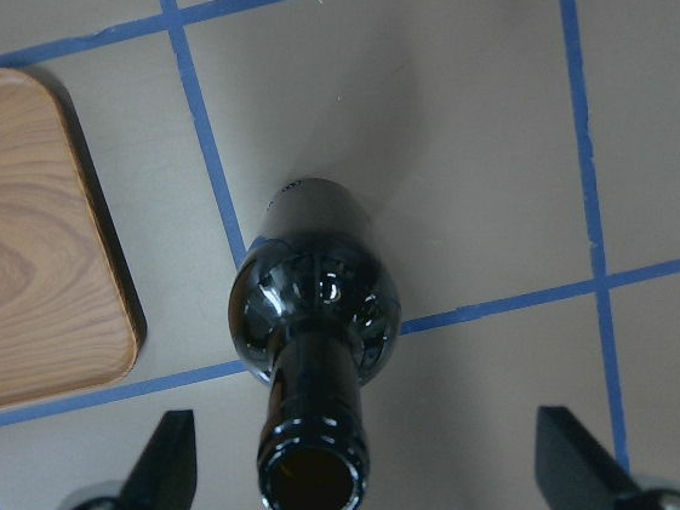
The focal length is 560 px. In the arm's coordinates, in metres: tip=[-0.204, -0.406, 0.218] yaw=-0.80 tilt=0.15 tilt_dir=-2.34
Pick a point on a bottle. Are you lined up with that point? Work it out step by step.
Bottle: at (313, 303)
Spot straight below the gripper: (361, 422)
Gap right in the image ≈ -0.014 m
Gap up in the image ≈ 0.016 m
Image right, in the arm's axes = (cos(yaw), sin(yaw)) = (cos(-0.80), sin(-0.80)) = (0.697, -0.717)
Image up, in the arm's axes = (-sin(yaw), cos(yaw)) = (0.717, 0.697)
Move = gap right · image right + gap up · image up = -0.014 · (0.697, -0.717) + 0.016 · (0.717, 0.697) = (0.002, 0.021) m
New position = tip + move = (-0.204, -0.406) + (0.002, 0.021) = (-0.202, -0.385) m
Distance to move = √(0.002² + 0.021²) = 0.021 m
Lined up (within 0.02 m)? 0.021 ≥ 0.02, so no
